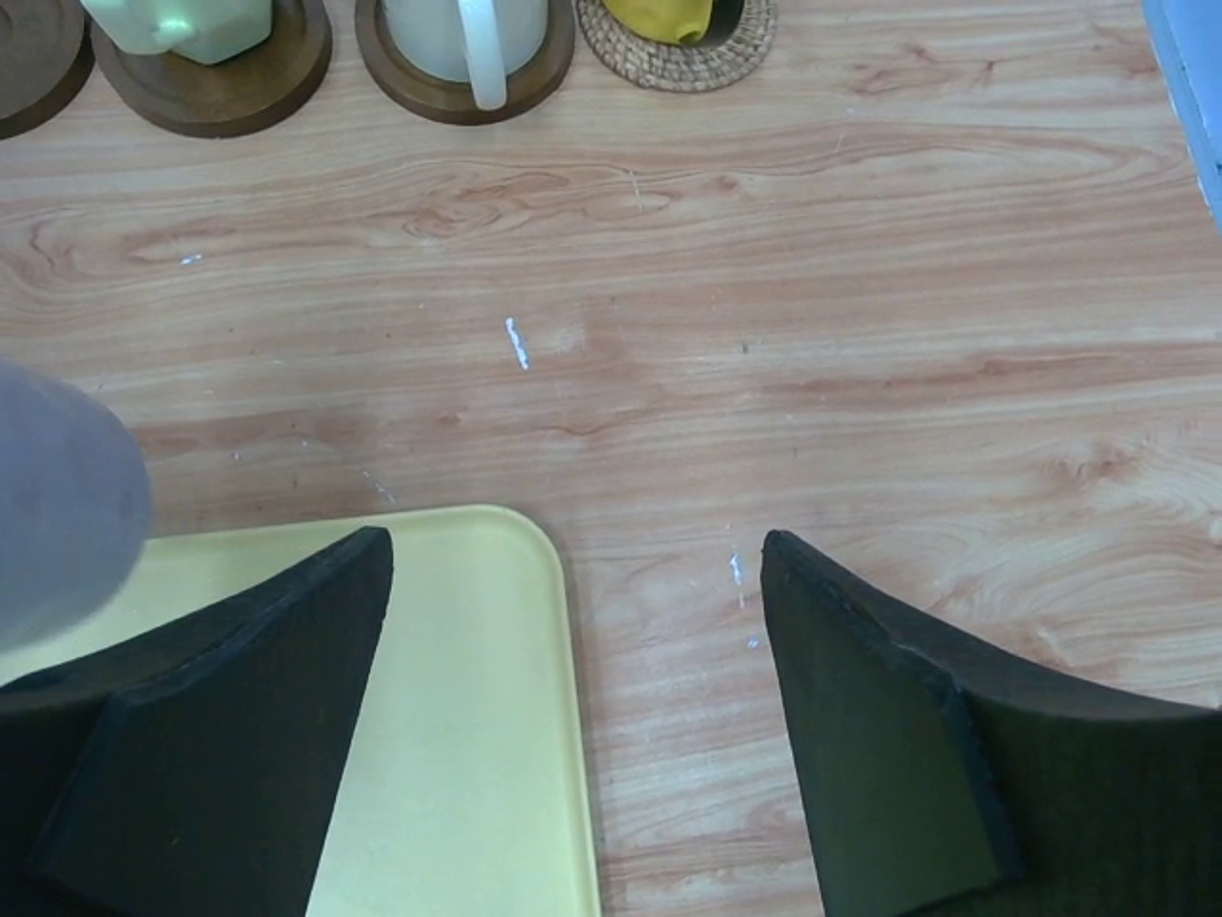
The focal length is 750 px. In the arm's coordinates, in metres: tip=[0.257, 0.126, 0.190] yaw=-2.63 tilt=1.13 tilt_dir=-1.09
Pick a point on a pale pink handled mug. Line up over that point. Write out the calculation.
Pale pink handled mug: at (73, 478)
Going straight down, the gripper lands at: (562, 604)
Gap right in the image ≈ -0.119 m
Gap up in the image ≈ 0.020 m
Image right, in the arm's axes = (cos(yaw), sin(yaw)) = (cos(-2.63), sin(-2.63)) = (-0.872, -0.490)
Image up, in the arm's axes = (-sin(yaw), cos(yaw)) = (0.490, -0.872)
Move = gap right · image right + gap up · image up = -0.119 · (-0.872, -0.490) + 0.020 · (0.490, -0.872) = (0.114, 0.041) m
Goal = tip + move = (0.257, 0.126) + (0.114, 0.041) = (0.371, 0.167) m
Distance to move = √(0.114² + 0.041²) = 0.121 m
Lined up already (within 0.02 m)? 0.121 ≥ 0.02, so no
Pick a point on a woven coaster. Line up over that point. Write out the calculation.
Woven coaster: at (673, 67)
Going straight down, the gripper lands at: (562, 604)
Gap right in the image ≈ 0.052 m
Gap up in the image ≈ 0.272 m
Image right, in the arm's axes = (cos(yaw), sin(yaw)) = (cos(-2.63), sin(-2.63)) = (-0.872, -0.490)
Image up, in the arm's axes = (-sin(yaw), cos(yaw)) = (0.490, -0.872)
Move = gap right · image right + gap up · image up = 0.052 · (-0.872, -0.490) + 0.272 · (0.490, -0.872) = (0.088, -0.263) m
Goal = tip + move = (0.257, 0.126) + (0.088, -0.263) = (0.345, -0.137) m
Distance to move = √(0.088² + (-0.263)²) = 0.277 m
Lined up already (within 0.02 m)? 0.277 ≥ 0.02, so no
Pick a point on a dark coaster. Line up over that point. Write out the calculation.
Dark coaster: at (235, 96)
Going straight down, the gripper lands at: (562, 604)
Gap right in the image ≈ -0.162 m
Gap up in the image ≈ 0.235 m
Image right, in the arm's axes = (cos(yaw), sin(yaw)) = (cos(-2.63), sin(-2.63)) = (-0.872, -0.490)
Image up, in the arm's axes = (-sin(yaw), cos(yaw)) = (0.490, -0.872)
Move = gap right · image right + gap up · image up = -0.162 · (-0.872, -0.490) + 0.235 · (0.490, -0.872) = (0.256, -0.126) m
Goal = tip + move = (0.257, 0.126) + (0.256, -0.126) = (0.513, 0.000) m
Distance to move = √(0.256² + (-0.126)²) = 0.285 m
Lined up already (within 0.02 m)? 0.285 ≥ 0.02, so no
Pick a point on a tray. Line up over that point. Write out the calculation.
Tray: at (461, 820)
Going straight down, the gripper lands at: (562, 604)
Gap right in the image ≈ -0.039 m
Gap up in the image ≈ -0.085 m
Image right, in the arm's axes = (cos(yaw), sin(yaw)) = (cos(-2.63), sin(-2.63)) = (-0.872, -0.490)
Image up, in the arm's axes = (-sin(yaw), cos(yaw)) = (0.490, -0.872)
Move = gap right · image right + gap up · image up = -0.039 · (-0.872, -0.490) + (-0.085) · (0.490, -0.872) = (-0.008, 0.093) m
Goal = tip + move = (0.257, 0.126) + (-0.008, 0.093) = (0.249, 0.219) m
Distance to move = √((-0.008)² + 0.093²) = 0.093 m
Lined up already (within 0.02 m)? 0.093 ≥ 0.02, so no
